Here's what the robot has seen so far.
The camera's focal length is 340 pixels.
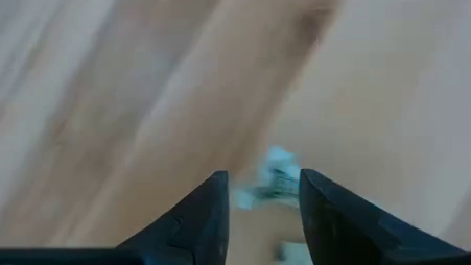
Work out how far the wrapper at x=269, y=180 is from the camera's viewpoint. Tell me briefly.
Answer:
5 inches from the camera.
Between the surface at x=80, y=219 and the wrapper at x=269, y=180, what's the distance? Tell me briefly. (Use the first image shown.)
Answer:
3 inches
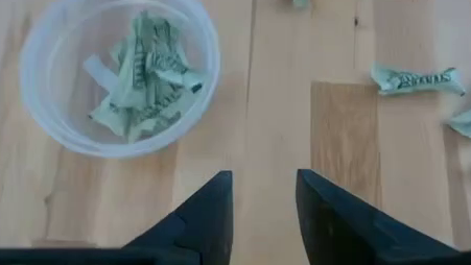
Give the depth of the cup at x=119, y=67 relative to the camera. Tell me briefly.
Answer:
Maybe 8 inches.
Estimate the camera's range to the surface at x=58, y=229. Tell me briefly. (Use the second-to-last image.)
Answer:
Estimated at 5 inches.
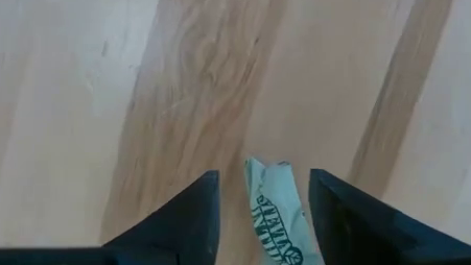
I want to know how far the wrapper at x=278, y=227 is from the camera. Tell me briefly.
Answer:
About 5 inches from the camera.
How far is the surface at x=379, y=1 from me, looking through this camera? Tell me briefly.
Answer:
Approximately 5 inches.
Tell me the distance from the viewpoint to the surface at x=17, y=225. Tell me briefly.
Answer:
About 6 inches from the camera.
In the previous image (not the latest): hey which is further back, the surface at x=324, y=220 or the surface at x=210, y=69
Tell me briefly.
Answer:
The surface at x=210, y=69 is the farther one.
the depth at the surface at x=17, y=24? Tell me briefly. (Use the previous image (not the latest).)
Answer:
10 inches or so.
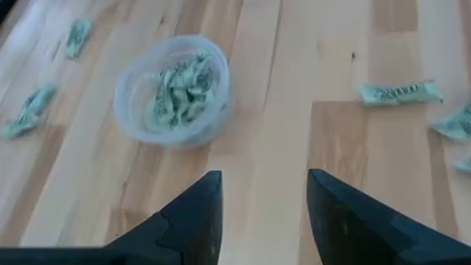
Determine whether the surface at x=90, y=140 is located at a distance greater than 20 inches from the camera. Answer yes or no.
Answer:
No
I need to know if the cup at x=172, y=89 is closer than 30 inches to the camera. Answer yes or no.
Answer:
Yes
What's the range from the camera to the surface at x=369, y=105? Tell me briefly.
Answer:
Roughly 11 inches.
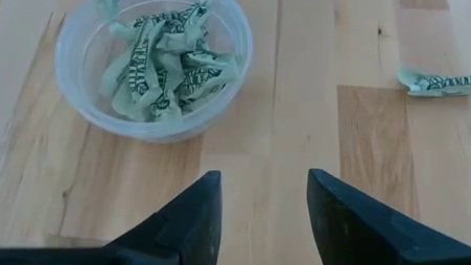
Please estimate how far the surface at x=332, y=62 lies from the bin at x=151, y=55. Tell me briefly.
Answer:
I'd say 5 inches.
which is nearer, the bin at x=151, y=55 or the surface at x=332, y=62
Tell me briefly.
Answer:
The bin at x=151, y=55 is closest.
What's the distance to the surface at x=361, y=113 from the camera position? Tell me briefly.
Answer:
Close to 9 inches.
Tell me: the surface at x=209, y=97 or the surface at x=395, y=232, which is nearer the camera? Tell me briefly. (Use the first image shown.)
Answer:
The nearer one is the surface at x=395, y=232.
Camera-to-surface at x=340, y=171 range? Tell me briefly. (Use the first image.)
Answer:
The depth is 6 inches.
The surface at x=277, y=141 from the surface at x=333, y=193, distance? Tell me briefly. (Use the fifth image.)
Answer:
Just about 5 inches.
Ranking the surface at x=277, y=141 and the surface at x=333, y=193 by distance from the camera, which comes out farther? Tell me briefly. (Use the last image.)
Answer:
It's the surface at x=277, y=141.
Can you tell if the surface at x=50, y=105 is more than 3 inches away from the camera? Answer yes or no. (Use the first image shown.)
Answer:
Yes
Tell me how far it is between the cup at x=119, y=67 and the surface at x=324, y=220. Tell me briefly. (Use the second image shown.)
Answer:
Somewhere around 7 inches.
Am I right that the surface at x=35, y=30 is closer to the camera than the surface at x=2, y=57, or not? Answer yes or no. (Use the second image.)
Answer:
Yes
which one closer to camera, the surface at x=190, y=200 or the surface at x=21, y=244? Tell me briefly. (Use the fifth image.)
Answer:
The surface at x=190, y=200 is nearer.
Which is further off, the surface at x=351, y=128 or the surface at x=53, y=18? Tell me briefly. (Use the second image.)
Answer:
It would be the surface at x=351, y=128.
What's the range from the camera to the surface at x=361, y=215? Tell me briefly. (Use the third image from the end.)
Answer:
3 inches from the camera.
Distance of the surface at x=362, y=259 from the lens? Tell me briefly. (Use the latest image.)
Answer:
The camera is 3 inches from the surface at x=362, y=259.
